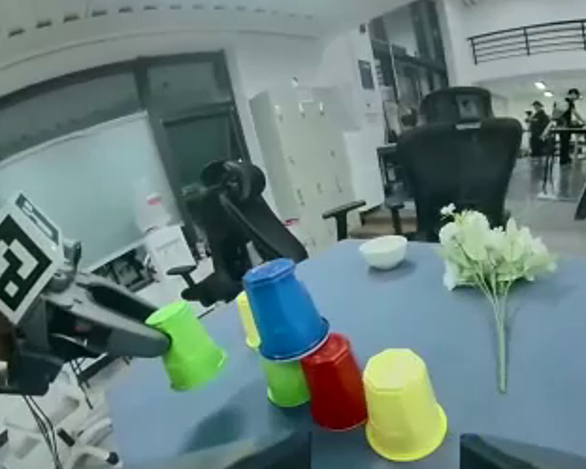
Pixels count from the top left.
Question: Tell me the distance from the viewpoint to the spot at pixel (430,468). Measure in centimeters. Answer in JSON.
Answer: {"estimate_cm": 15.6}

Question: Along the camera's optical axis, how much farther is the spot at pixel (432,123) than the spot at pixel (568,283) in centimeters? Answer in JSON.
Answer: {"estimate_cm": 67.5}

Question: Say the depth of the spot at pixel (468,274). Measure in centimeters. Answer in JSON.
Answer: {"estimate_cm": 38.2}

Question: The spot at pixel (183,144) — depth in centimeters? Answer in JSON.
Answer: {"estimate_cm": 324.7}

